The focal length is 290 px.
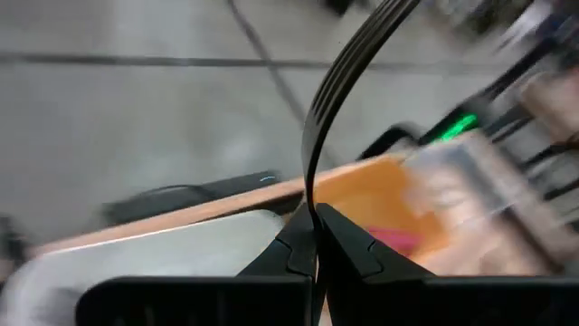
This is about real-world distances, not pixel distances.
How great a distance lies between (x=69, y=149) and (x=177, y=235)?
4.069 ft

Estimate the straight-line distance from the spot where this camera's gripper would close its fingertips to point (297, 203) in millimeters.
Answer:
293

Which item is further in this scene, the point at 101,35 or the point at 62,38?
the point at 101,35

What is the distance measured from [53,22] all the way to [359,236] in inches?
80.40

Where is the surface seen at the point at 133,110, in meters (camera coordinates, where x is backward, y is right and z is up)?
(-1.415, -0.767, 0.264)

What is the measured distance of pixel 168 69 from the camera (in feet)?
5.47

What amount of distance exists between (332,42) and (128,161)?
220.1 centimetres

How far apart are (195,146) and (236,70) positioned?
717 mm

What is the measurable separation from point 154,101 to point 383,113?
1711 mm

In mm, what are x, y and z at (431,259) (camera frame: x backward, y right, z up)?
(-463, 222, -149)

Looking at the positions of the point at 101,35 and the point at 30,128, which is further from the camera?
the point at 101,35

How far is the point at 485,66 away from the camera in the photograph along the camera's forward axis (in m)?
4.25

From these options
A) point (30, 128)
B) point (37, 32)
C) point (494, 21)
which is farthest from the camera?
point (494, 21)

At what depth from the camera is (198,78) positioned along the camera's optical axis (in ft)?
5.68

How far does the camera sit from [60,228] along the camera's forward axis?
1.03m

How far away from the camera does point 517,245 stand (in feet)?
1.92

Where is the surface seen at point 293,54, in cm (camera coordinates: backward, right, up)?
(-235.7, 1.8, 89.0)

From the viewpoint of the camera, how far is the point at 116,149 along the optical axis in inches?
49.99

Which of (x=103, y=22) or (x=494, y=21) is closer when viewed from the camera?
(x=103, y=22)

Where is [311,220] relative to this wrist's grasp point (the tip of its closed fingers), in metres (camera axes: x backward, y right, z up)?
(0.022, -0.004, 0.003)

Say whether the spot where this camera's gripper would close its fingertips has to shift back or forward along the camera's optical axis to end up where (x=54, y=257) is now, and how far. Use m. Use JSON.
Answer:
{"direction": "forward", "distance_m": 0.085}

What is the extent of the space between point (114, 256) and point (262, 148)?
56.09 inches

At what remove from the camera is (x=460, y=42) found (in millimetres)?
4195

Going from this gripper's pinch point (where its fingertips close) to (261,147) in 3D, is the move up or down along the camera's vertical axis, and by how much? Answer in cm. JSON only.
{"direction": "up", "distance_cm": 12.1}

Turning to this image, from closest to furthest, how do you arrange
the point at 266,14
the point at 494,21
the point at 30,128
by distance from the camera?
the point at 30,128 → the point at 266,14 → the point at 494,21

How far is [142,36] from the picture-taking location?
1727 millimetres

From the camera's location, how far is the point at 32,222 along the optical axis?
1002 mm
